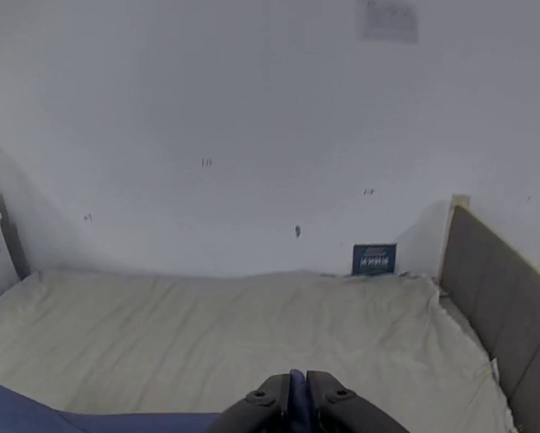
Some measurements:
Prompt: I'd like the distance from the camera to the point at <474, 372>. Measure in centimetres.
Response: ~58.8 centimeters.

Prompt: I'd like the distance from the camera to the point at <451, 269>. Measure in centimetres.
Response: ~95.0 centimeters.

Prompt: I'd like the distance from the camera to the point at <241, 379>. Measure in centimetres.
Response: ~71.1 centimeters.

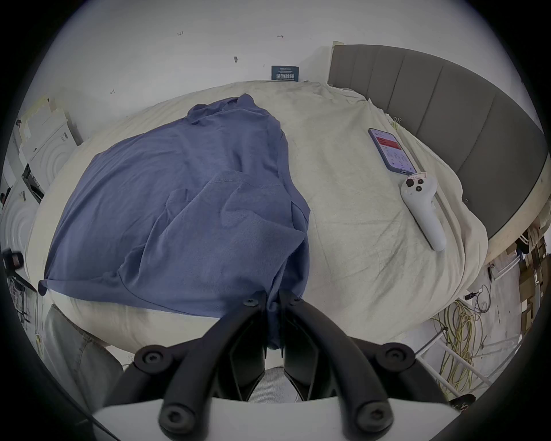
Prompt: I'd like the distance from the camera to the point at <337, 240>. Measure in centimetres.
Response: ~17.7 centimeters.

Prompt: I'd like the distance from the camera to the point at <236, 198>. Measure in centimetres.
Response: ~16.4 centimeters.

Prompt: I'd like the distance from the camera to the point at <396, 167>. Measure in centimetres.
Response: ~25.4 centimeters.

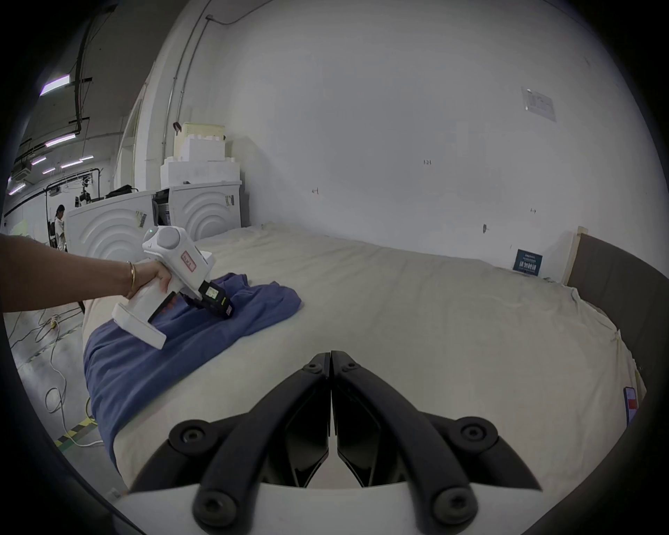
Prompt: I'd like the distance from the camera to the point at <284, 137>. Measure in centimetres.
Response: ~113.2 centimeters.

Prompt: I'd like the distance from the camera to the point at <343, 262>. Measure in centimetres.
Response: ~71.1 centimeters.

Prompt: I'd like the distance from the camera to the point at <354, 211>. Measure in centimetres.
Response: ~109.0 centimeters.

